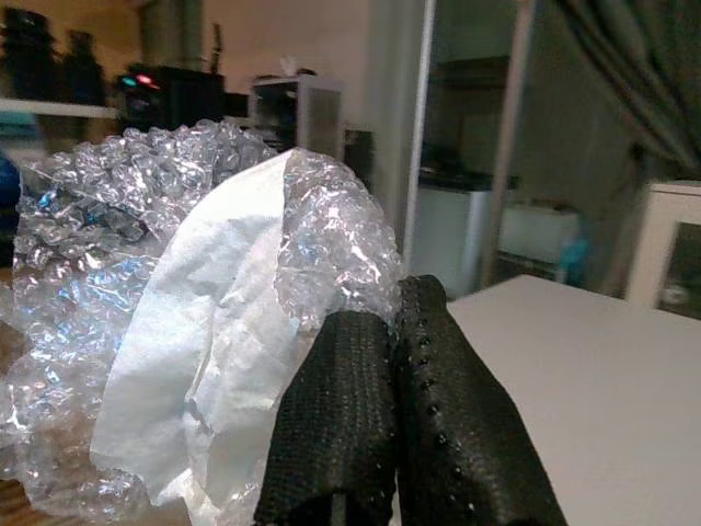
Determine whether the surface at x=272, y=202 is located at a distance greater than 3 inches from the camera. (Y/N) Y.
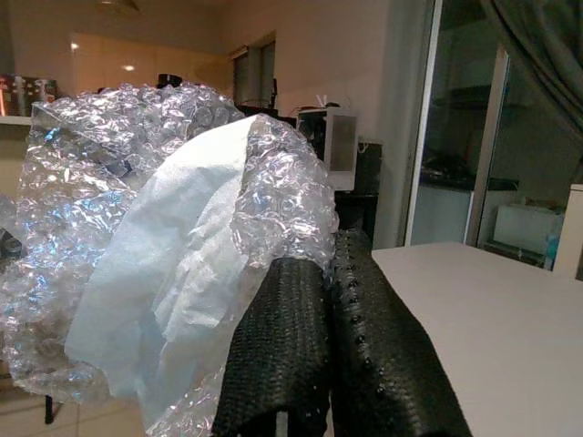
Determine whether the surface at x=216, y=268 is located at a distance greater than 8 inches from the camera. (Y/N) N.
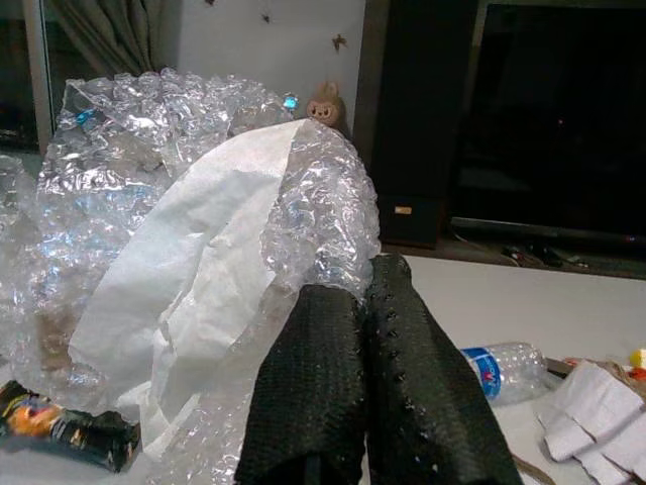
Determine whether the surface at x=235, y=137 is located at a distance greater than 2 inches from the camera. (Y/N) Y.
